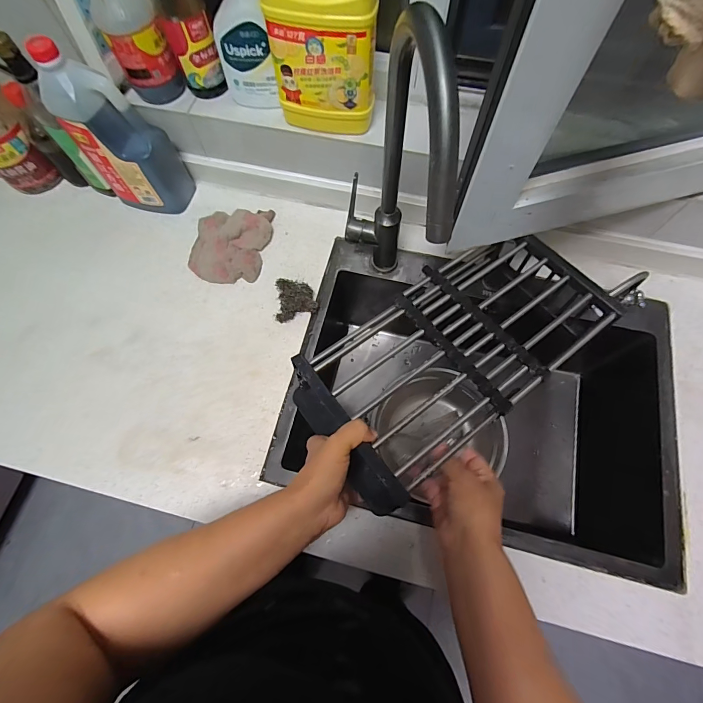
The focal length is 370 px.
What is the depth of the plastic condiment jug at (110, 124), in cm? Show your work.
Edges: (37, 35), (180, 214)
Actual span ≈ 37.6 cm
Span in pixels = √((180 - 37)² + (214 - 35)²) = 229 px
Depth = focal length · actual span / span in pixels = 370 · 37.6 / 229 = 60.8 cm
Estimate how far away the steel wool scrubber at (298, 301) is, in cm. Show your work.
Edges: (286, 278), (286, 323)
Actual span ≈ 7.5 cm
Span in pixels = 323 - 278 = 45 px
Depth = focal length · actual span / span in pixels = 370 · 7.5 / 45 = 61.7 cm
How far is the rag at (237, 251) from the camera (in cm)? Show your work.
Edges: (193, 243), (269, 243)
Actual span ≈ 13.5 cm
Span in pixels = 269 - 193 = 76 px
Depth = focal length · actual span / span in pixels = 370 · 13.5 / 76 = 65.7 cm
